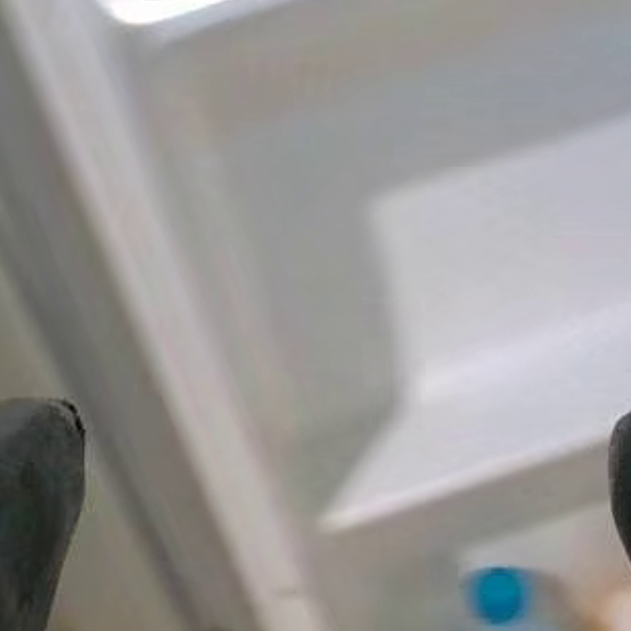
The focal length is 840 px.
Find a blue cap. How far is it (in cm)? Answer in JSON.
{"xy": [496, 590], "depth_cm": 45.4}
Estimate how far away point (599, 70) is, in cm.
32.9
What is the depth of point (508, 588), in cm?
45.6
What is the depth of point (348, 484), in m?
0.367
